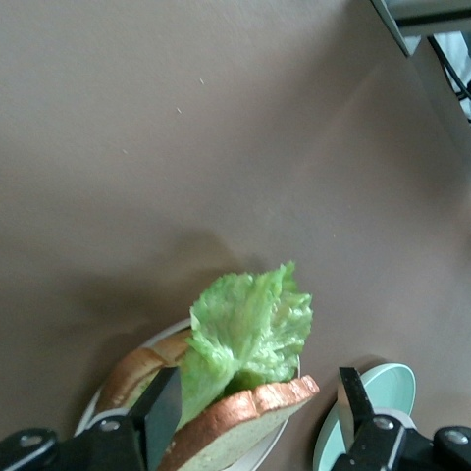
**Question:** how much to move the arm left or right and up or down so it lines up with the bread near (215, 439)
A: 31 millimetres to the left, then 63 millimetres up
B: 31 millimetres to the right, then 63 millimetres up
C: 31 millimetres to the right, then 63 millimetres down
D: 31 millimetres to the left, then 63 millimetres down
**Answer:** D

**Question:** 90 millimetres forward along the gripper axis — would that still leave it short of the bread near (215, 439)?
A: No
B: Yes
**Answer:** A

